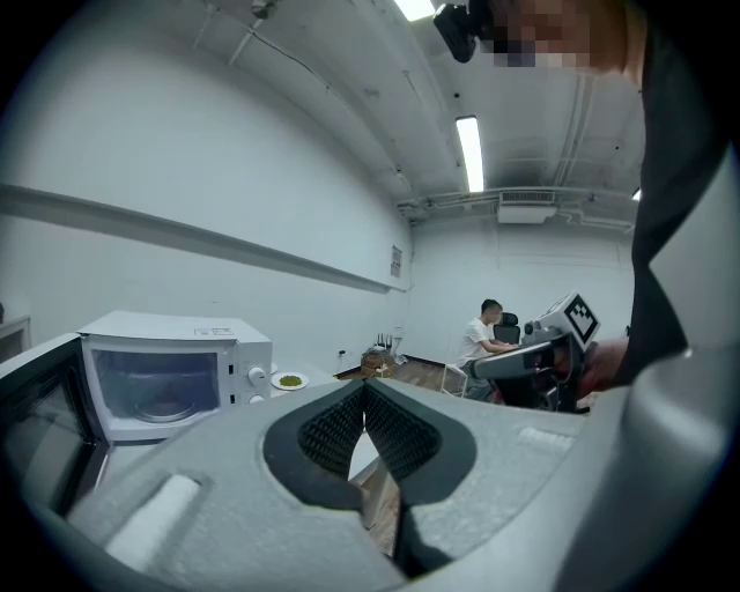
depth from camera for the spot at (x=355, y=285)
246.5 centimetres
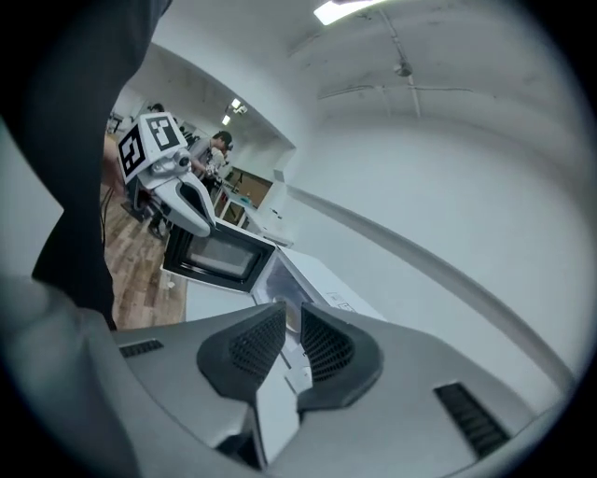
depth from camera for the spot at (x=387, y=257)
120.6 centimetres
